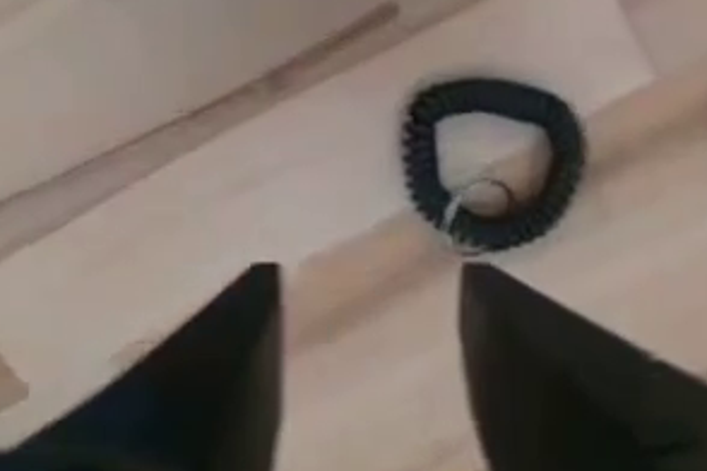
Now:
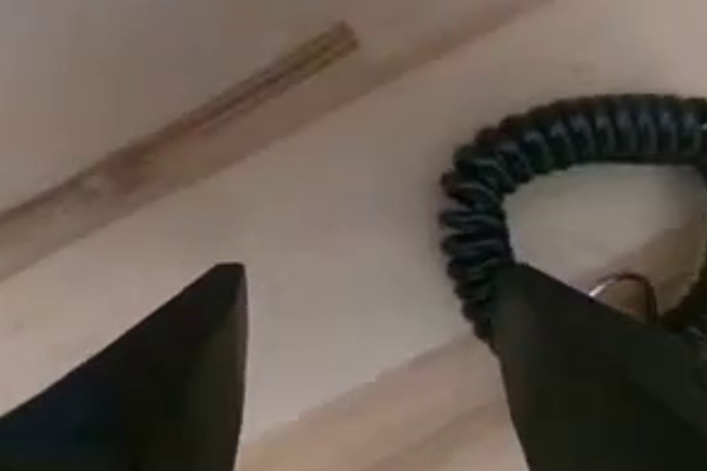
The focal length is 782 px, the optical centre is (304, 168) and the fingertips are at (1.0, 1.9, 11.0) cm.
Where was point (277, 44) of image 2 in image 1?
[354, 12]
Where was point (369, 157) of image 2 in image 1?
[393, 81]
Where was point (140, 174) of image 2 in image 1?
[282, 82]
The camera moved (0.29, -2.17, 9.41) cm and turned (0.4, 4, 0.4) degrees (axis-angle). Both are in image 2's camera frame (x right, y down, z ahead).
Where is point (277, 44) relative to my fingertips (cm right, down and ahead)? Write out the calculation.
Same point in image 1: (354, 12)
Lens distortion: small
Corrected for the turn = (354, 12) rotated by (-0.4, -4, -0.4) degrees = (298, 18)
Shift in y = 18 - 44 = -26 px
Pixels from centre = 18 - 168 = -150 px
Depth = (focal length * move down - pixels from centre * move ahead) / shift = (782 * (-2.17) - (-150) * 9.41) / (-26) = (-1696.94 - (-1411.5)) / (-26) = -285.44 / (-26) = 11.0 cm
Right of the camera = (x - centre x) * depth / focal length = (277 - 304) * 11.0 / 782 = -0.4 cm
Down from the camera = (y - centre y) * depth / focal length = (44 - 168) * 11.0 / 782 = -1.7 cm
Offset = (right, down, depth) - fingertips = (-0.4, -1.7, 11.0) - (1.0, 1.9, 11.0) = (-1.4, -3.6, 0.0) cm
Would closing now pinch that exact spot? no
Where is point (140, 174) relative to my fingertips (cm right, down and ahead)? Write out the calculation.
Same point in image 1: (282, 82)
Lens distortion: small
Corrected for the turn = (282, 82) rotated by (-0.4, -4, -0.4) degrees = (227, 88)
Shift in x = 227 - 140 = 87 px
Pixels from centre = 227 - 304 = -77 px
Depth = (focal length * move right - pixels from centre * move ahead) / shift = (782 * 0.29 - (-77) * 9.41) / 87 = (226.78 - (-724.57)) / 87 = 951.35 / 87 = 10.9 cm
Right of the camera = (x - centre x) * depth / focal length = (140 - 304) * 10.9 / 782 = -2.3 cm
Down from the camera = (y - centre y) * depth / focal length = (174 - 168) * 10.9 / 782 = 0.1 cm
Offset = (right, down, depth) - fingertips = (-2.3, 0.1, 10.9) - (1.0, 1.9, 11.0) = (-3.3, -1.8, -0.1) cm
Would closing now pinch that exact spot? maybe
